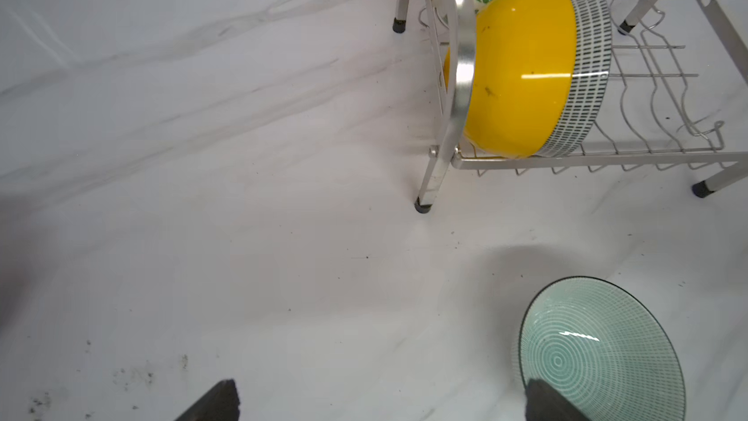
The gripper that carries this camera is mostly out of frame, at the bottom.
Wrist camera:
In the left-right direction, the pale green bowl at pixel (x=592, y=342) is displaced from the claw by 180 mm to the right.
Only counting the approach direction, the pale green bowl is forward of the fingertip plane by 123 mm.
